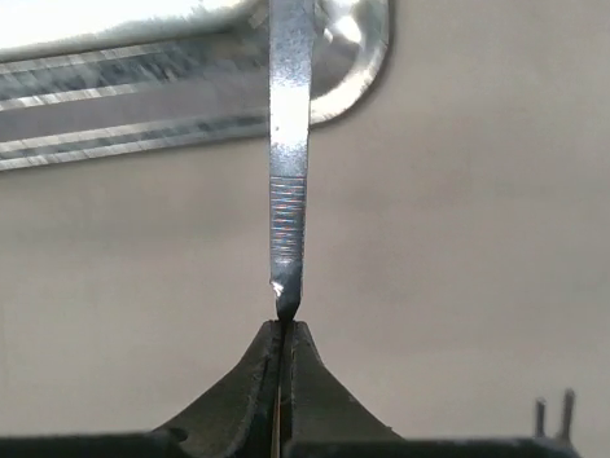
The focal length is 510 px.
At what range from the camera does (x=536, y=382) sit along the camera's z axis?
9.67 inches

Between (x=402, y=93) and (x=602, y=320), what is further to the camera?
(x=602, y=320)

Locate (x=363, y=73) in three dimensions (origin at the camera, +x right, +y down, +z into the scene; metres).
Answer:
(0.021, -0.057, 0.186)

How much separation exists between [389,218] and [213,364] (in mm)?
101

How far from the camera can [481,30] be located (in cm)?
18.5

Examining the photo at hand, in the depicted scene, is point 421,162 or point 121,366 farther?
point 121,366

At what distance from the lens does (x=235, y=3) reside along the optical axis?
6.85 inches

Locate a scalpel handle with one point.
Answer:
(290, 163)

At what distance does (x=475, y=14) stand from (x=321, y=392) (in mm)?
153

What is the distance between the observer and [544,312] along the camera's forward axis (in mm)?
231

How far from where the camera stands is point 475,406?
0.811 ft

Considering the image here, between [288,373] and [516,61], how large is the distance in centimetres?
15.3

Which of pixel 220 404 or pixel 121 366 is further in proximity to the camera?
pixel 121 366

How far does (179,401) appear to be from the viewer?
231mm

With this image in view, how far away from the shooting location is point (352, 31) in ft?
0.592

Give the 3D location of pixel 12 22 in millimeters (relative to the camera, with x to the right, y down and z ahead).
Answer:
(-97, -69, 170)

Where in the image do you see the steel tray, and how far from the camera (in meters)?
(153, 86), 0.181 meters

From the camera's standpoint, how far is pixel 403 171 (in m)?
0.201

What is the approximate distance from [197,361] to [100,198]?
3.24 inches
